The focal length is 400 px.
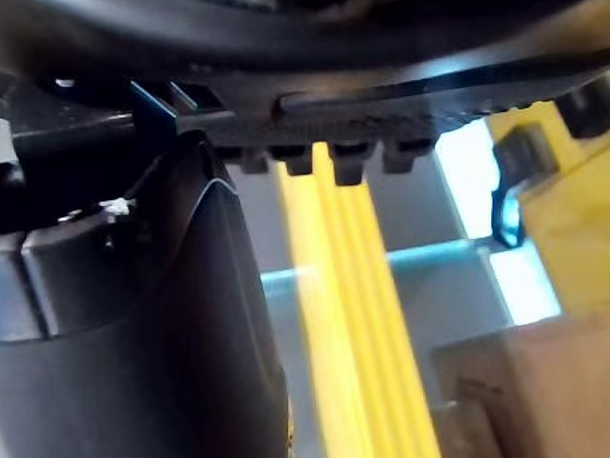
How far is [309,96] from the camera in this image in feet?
0.22

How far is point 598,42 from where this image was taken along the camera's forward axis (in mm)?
62

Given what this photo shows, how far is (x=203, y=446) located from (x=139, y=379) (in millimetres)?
19

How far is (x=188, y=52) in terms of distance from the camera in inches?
2.24

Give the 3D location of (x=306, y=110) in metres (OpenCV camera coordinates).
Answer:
(0.000, -0.022, 0.072)

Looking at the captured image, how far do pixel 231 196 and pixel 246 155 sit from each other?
2.9 centimetres

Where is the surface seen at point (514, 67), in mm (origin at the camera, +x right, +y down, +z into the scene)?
(33, -25, 64)

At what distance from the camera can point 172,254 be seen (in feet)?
0.21

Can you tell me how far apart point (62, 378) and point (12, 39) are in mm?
51

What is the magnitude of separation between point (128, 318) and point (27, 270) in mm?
15

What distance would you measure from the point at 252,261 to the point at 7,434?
5.2cm

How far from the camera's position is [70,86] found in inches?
2.57

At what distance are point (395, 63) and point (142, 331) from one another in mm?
56

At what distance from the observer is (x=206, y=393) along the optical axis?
0.07 metres

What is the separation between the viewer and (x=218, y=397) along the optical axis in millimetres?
75

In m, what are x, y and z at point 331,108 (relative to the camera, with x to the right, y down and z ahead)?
(0.005, -0.022, 0.074)

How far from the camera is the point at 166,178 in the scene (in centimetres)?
6.5

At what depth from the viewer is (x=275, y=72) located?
0.199ft
